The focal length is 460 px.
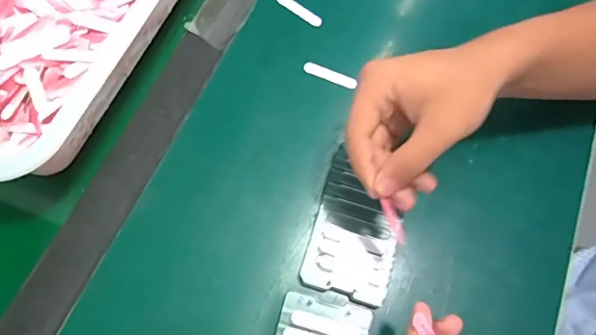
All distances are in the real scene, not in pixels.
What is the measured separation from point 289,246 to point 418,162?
131 mm

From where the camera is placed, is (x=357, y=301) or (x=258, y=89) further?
(x=258, y=89)

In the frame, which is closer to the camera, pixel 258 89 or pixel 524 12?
pixel 258 89

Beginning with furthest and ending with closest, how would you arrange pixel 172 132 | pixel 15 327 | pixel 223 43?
pixel 223 43
pixel 172 132
pixel 15 327

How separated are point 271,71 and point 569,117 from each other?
276mm

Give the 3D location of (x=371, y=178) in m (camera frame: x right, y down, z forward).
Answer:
(0.049, 0.007, 0.305)

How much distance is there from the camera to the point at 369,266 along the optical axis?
358mm

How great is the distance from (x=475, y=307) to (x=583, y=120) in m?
0.203

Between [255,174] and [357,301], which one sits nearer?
[357,301]

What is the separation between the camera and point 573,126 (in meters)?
0.418

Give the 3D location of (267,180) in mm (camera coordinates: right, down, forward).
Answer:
(-26, 11, 390)

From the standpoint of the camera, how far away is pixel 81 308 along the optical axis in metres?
0.345

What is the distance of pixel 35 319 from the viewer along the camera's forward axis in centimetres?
34.0

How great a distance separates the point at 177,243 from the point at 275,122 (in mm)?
134

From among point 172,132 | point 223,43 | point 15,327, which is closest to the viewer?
point 15,327

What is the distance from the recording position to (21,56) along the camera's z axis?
350 millimetres

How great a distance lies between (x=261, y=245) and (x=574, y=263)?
11.43 inches

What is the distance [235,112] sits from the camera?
0.405 m

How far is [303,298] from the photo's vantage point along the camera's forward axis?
34.8 centimetres

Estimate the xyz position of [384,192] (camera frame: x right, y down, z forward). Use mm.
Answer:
(57, 17, 304)

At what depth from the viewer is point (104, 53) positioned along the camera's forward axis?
1.219 ft

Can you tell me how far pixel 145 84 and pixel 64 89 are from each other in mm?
81

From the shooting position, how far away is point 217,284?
35.7 centimetres
